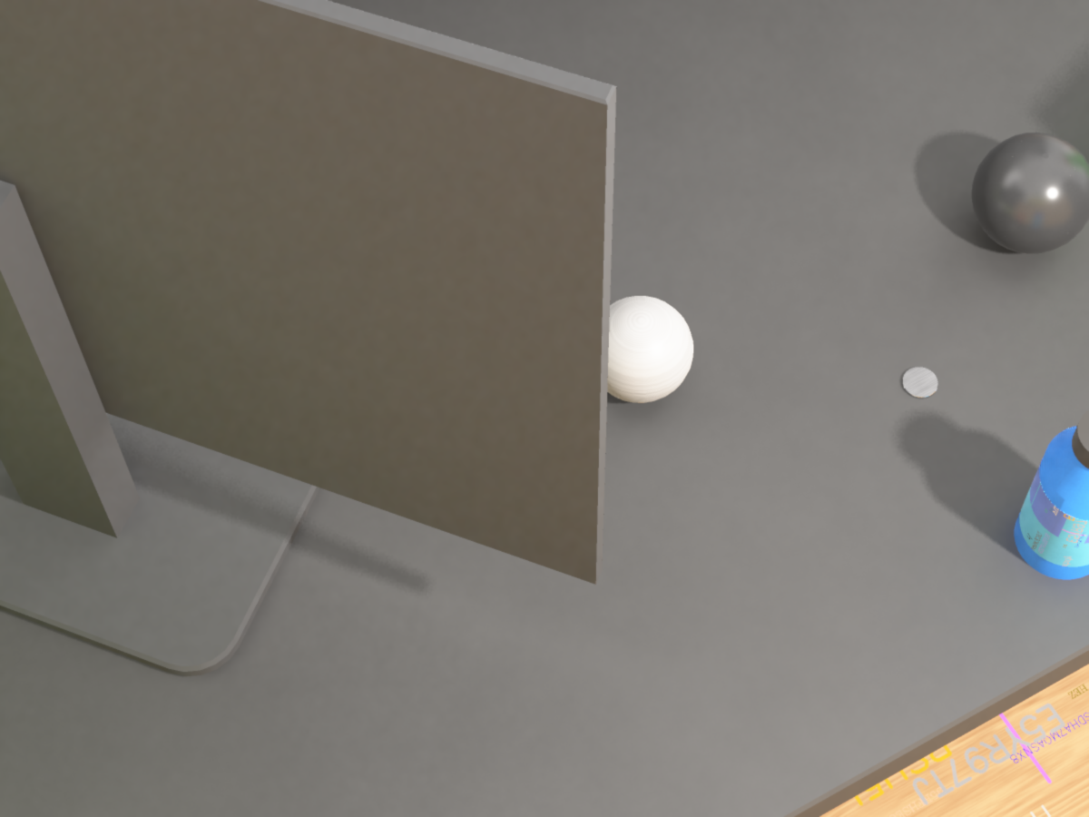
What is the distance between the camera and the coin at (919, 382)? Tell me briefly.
Approximately 1.076 meters.
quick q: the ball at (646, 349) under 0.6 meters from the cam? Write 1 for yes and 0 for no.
0
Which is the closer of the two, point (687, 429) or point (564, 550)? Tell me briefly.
Point (564, 550) is closer to the camera.
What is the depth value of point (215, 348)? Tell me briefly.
0.861 meters.
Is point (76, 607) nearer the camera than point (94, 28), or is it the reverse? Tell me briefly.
Point (94, 28) is nearer the lens.
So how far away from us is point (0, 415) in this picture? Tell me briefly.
Depth: 0.946 meters.
